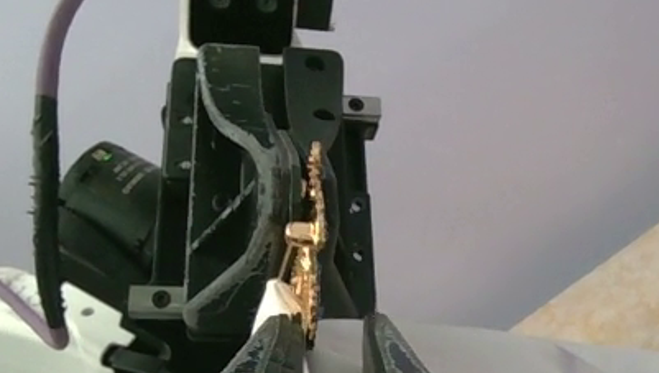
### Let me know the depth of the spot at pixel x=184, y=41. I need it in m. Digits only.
0.286

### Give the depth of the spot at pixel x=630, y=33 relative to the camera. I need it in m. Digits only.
0.754

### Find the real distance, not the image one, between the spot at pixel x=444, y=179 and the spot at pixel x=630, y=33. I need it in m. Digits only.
0.249

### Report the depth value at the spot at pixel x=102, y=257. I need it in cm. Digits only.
31.3

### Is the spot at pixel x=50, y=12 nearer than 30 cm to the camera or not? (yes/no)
no

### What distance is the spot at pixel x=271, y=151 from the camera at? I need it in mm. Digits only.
170

